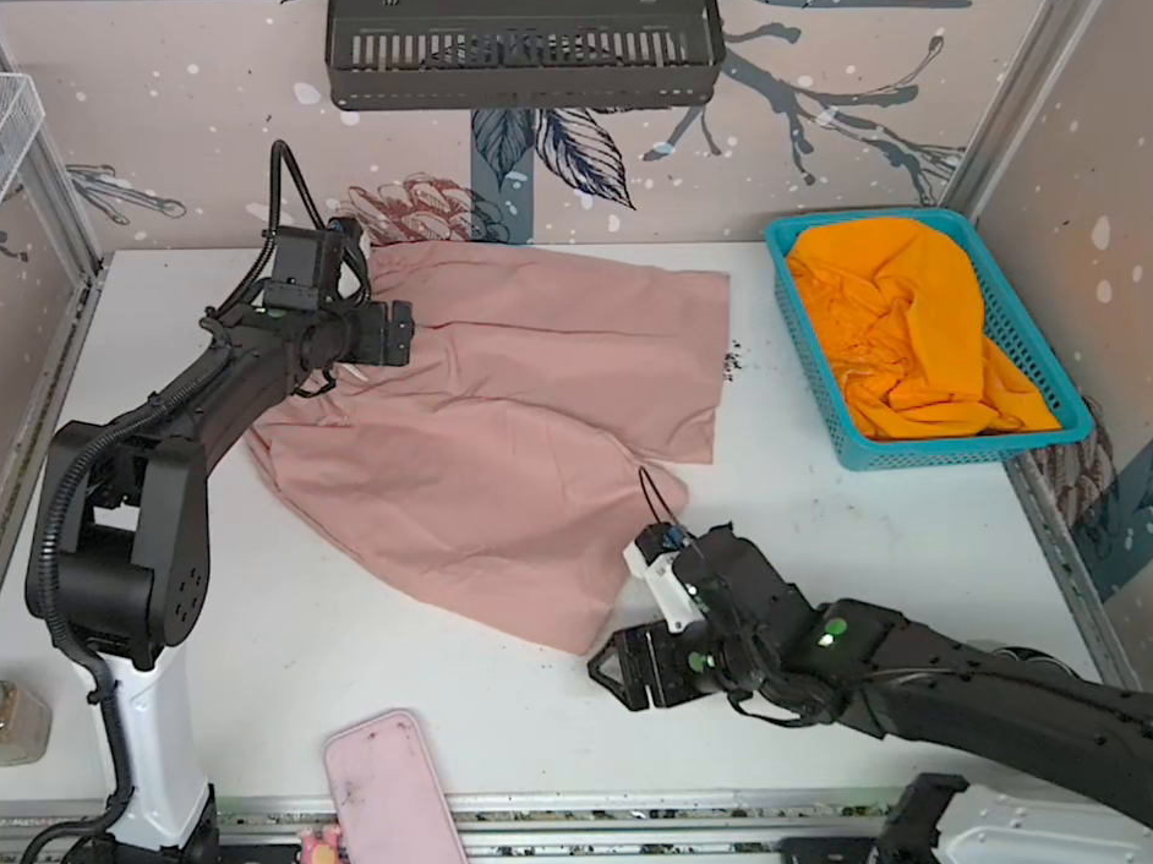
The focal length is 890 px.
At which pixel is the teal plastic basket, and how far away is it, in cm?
(913, 346), 101.9 cm
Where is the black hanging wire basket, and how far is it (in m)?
(394, 43), 0.952 m
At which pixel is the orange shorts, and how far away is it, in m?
(899, 302), 1.054 m
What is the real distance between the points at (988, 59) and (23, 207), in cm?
119.6
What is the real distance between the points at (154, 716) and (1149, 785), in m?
0.558
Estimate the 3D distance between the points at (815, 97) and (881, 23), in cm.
11.0
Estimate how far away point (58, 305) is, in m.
1.220
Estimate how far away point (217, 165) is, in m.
1.161
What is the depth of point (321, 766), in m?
0.798
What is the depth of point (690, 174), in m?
1.189
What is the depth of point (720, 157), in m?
1.167
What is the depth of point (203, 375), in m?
0.637
